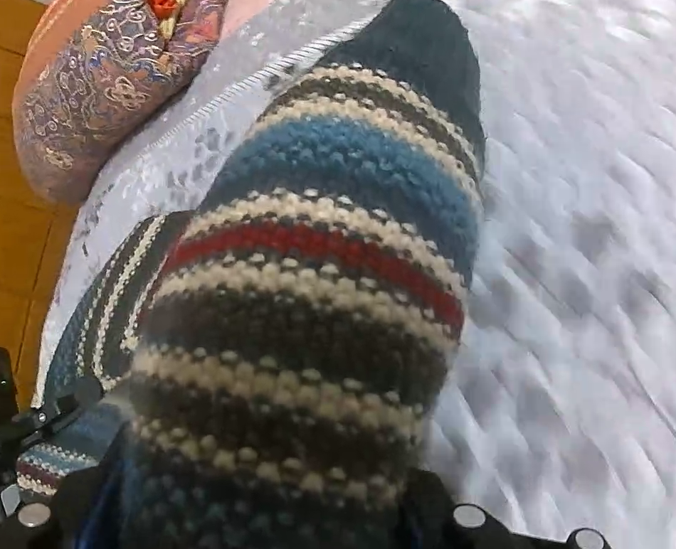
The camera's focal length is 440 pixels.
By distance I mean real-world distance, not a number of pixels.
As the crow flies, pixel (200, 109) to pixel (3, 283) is 158.5 cm.
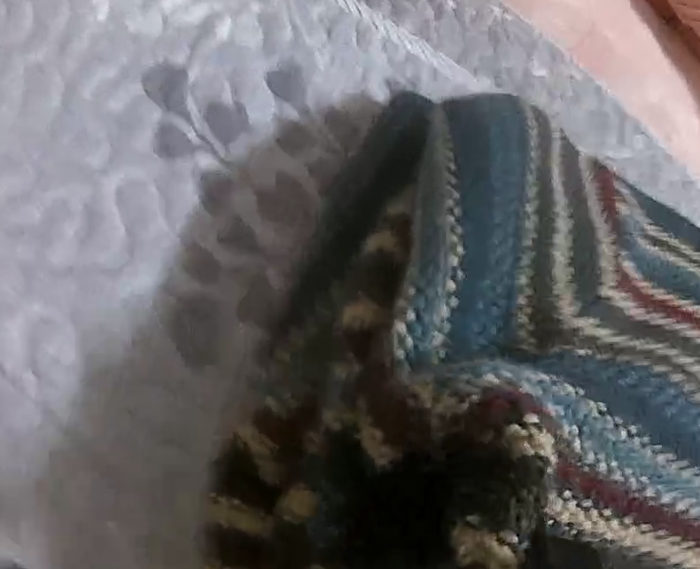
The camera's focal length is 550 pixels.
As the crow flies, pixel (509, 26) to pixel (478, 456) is 37.9 cm.
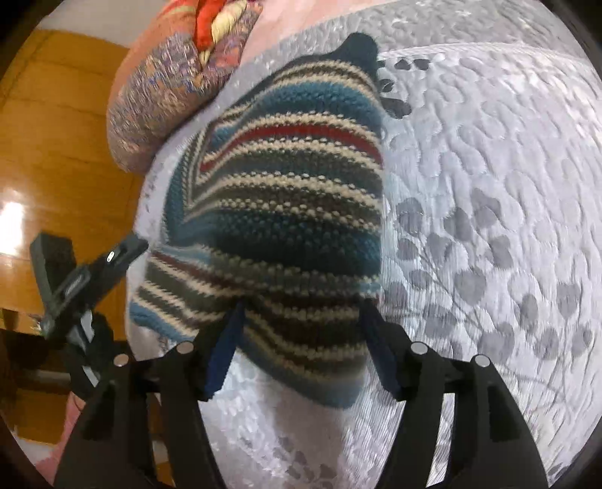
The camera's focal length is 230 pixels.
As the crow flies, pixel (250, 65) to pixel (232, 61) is 8.8 cm.
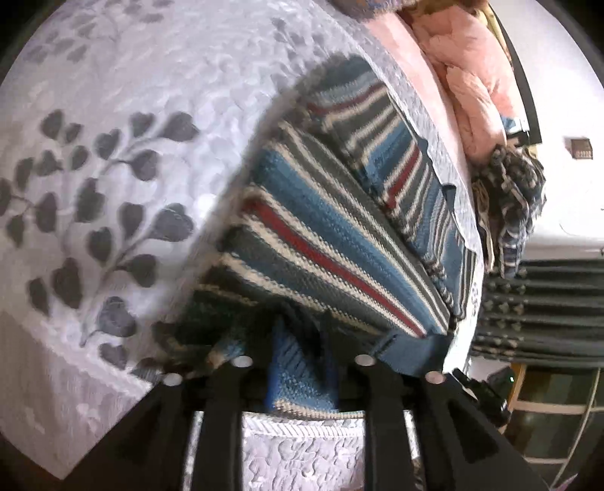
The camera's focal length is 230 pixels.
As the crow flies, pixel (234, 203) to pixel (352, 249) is 11.1 cm.
